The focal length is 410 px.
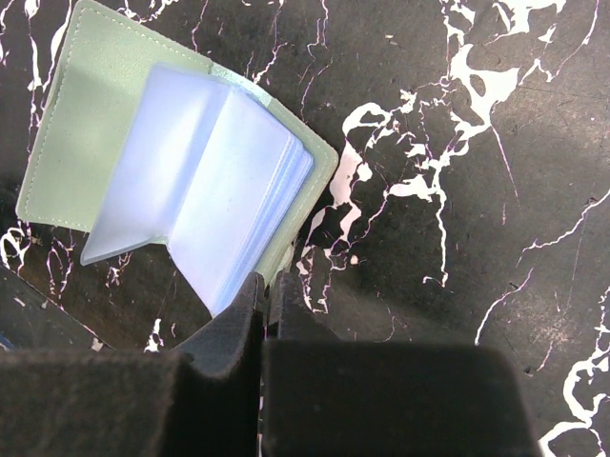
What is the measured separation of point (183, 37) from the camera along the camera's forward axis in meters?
0.21

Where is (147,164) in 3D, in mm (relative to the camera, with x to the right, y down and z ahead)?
(-78, -32, 201)

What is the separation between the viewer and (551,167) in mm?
169

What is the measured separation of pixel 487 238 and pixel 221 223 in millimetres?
122

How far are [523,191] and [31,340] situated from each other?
349 millimetres

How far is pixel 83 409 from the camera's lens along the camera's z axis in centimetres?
2.9

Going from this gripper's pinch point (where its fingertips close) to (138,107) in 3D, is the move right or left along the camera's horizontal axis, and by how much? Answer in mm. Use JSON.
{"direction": "left", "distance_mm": 65}

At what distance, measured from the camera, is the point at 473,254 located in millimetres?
186

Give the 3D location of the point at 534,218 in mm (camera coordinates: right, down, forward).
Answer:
(96, -4, 175)

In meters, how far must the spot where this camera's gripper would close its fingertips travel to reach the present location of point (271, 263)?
0.03

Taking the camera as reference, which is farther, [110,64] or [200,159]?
[200,159]

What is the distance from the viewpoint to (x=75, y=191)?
0.20 m

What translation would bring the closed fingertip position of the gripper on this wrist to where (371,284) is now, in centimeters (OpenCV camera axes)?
(4.5, 0.8, 5.6)

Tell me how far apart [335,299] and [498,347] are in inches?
3.08

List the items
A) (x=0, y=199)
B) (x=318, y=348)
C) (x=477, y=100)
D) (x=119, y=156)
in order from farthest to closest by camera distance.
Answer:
(x=0, y=199) > (x=119, y=156) > (x=477, y=100) > (x=318, y=348)

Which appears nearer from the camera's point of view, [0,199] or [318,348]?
[318,348]

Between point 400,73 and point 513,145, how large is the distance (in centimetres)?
5.6

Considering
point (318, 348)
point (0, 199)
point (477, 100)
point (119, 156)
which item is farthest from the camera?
point (0, 199)

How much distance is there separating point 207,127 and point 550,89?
15.0 centimetres

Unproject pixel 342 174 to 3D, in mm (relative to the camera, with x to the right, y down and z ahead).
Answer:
(18, -26, 199)

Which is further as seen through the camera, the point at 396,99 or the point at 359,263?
the point at 359,263

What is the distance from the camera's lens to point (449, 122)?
179 mm

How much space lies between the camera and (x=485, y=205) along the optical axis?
18.0 cm

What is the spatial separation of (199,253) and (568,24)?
0.18m

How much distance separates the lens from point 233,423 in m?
0.05

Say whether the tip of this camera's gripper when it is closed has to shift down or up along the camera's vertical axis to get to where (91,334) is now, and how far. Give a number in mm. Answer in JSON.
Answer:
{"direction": "down", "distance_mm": 56}

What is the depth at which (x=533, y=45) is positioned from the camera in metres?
0.16
